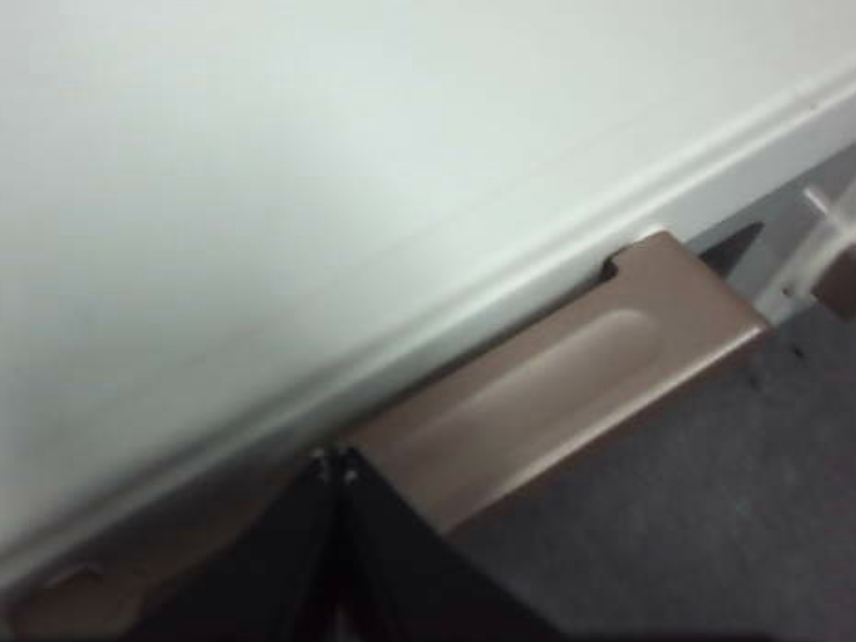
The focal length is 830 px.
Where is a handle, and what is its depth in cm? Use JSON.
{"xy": [474, 436], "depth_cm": 13.8}
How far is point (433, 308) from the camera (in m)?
0.139
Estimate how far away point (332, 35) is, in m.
0.168
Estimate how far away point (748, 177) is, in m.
0.168
